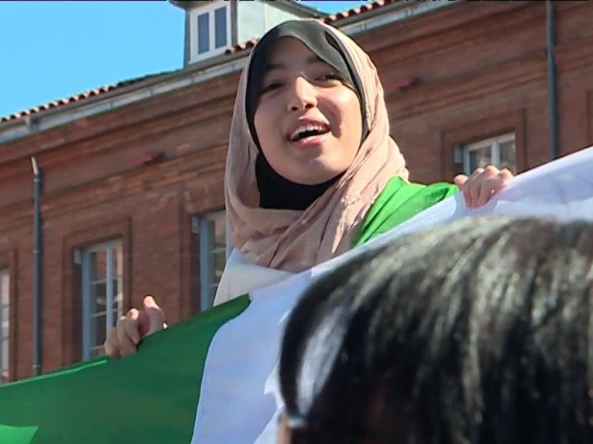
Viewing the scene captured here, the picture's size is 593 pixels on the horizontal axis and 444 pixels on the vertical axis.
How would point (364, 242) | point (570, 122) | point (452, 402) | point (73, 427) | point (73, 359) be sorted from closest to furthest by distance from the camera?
1. point (452, 402)
2. point (364, 242)
3. point (73, 427)
4. point (570, 122)
5. point (73, 359)

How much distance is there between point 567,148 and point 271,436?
83.3 feet

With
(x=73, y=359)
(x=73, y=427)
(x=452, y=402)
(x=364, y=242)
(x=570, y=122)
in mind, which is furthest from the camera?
(x=73, y=359)

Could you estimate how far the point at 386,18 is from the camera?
31.6 meters

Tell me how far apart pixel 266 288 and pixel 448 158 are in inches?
1050

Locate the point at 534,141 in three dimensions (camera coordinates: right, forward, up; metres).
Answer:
(2.40, 30.86, 0.81)

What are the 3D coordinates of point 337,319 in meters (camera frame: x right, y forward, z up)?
(0.03, 2.28, -0.07)

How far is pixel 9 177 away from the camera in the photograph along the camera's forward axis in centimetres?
3904

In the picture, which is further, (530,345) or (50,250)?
(50,250)

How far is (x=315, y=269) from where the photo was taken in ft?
17.2

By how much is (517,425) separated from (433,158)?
99.1 ft

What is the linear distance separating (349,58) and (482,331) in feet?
11.0

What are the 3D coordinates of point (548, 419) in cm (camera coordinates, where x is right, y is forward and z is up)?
(17, 211, -14)

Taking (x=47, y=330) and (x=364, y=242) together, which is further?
(x=47, y=330)

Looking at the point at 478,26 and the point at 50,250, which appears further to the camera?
the point at 50,250

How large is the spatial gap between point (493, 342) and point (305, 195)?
3.33m

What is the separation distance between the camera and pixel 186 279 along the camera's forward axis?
36104mm

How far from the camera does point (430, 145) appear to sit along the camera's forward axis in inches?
1274

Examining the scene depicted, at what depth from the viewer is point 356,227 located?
5332 millimetres

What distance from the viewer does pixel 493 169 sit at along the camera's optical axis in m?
4.98

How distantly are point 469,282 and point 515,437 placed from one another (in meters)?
0.13

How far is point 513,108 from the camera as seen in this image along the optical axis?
31.2m

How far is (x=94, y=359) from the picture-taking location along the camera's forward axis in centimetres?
653
